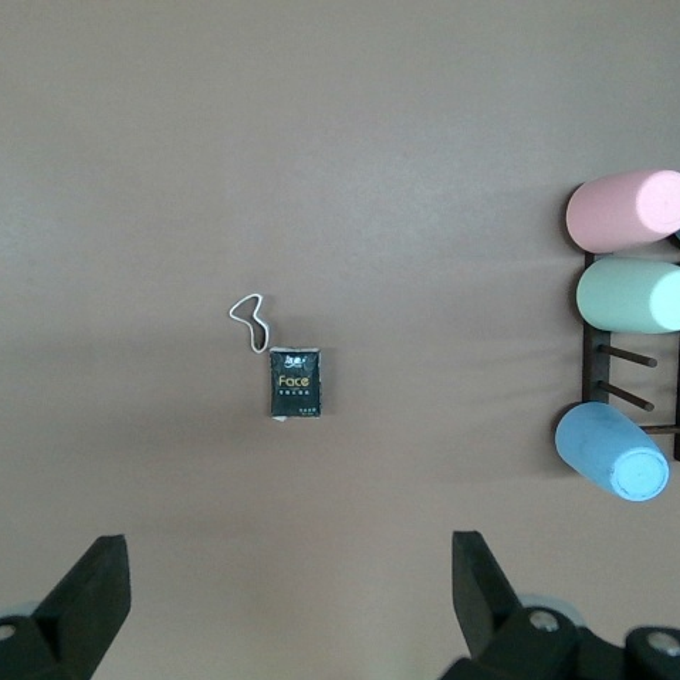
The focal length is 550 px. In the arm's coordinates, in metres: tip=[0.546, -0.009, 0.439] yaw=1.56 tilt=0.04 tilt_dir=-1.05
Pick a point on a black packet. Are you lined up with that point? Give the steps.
Black packet: pixel (293, 365)
Where the gripper would land: (326, 344)
Error right in the image: about -0.035 m
Error up in the image: about -0.020 m
Image right, in the arm's axes = (cos(yaw), sin(yaw)) = (cos(1.56), sin(1.56)) = (0.011, 1.000)
Image up, in the arm's axes = (-sin(yaw), cos(yaw)) = (-1.000, 0.011)
Move = error right * image right + error up * image up = -0.035 * (0.011, 1.000) + (-0.020) * (-1.000, 0.011) = (0.020, -0.035) m
New position = tip + move = (0.546, -0.009) + (0.020, -0.035) = (0.566, -0.044) m
Distance to move = sqrt(0.020^2 + (-0.035)^2) = 0.040 m
Lined up (within 0.02 m)? 0.040 >= 0.02, so no
